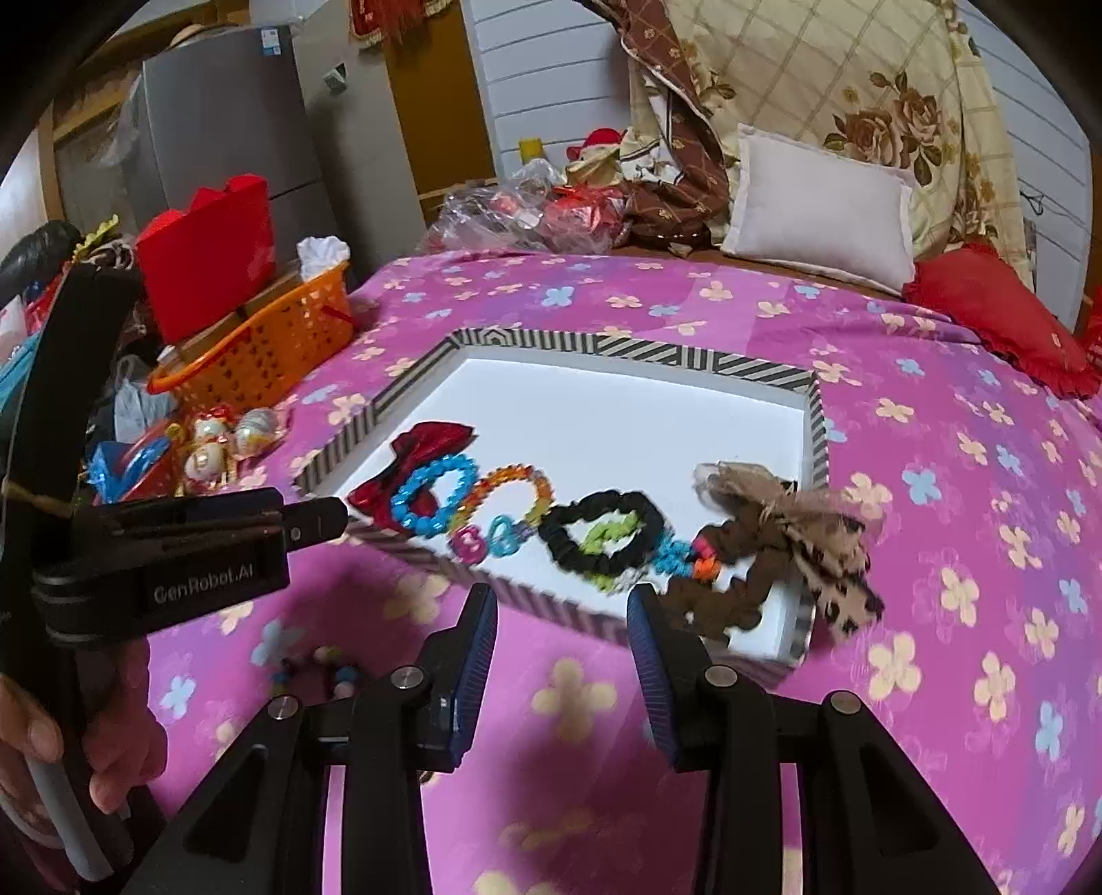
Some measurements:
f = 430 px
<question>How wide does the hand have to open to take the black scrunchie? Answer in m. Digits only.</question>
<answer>0.063</answer>
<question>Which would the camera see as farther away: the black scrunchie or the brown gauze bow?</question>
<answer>black scrunchie</answer>
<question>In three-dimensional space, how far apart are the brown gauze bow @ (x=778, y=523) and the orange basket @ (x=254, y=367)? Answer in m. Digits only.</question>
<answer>0.551</answer>
